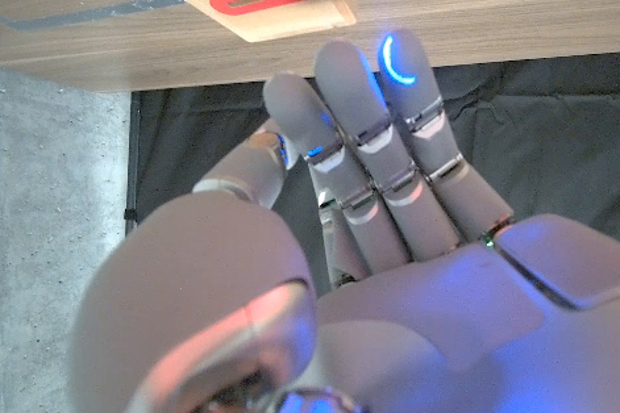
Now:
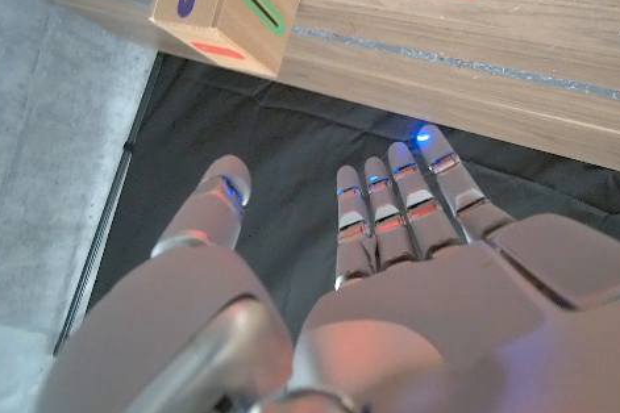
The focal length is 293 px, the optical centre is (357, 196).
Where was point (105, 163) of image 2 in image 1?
[110, 241]
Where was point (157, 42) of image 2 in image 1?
[128, 80]
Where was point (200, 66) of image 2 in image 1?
[188, 92]
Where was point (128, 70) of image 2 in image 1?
[103, 126]
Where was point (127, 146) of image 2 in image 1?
[128, 214]
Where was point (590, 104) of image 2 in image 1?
out of view
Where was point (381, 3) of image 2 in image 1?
out of view
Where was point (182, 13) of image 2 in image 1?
out of view
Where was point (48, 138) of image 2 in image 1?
[34, 235]
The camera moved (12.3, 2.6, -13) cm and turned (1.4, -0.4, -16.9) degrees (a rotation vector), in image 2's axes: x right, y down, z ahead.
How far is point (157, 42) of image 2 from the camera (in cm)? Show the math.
Same point in image 1: (128, 80)
Lens distortion: small, but non-square pixels can throw off triangulation
Depth ≈ 71.2 cm
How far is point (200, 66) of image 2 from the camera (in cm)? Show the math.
Same point in image 1: (188, 92)
Lens distortion: small, but non-square pixels can throw off triangulation
Depth ≈ 78.8 cm
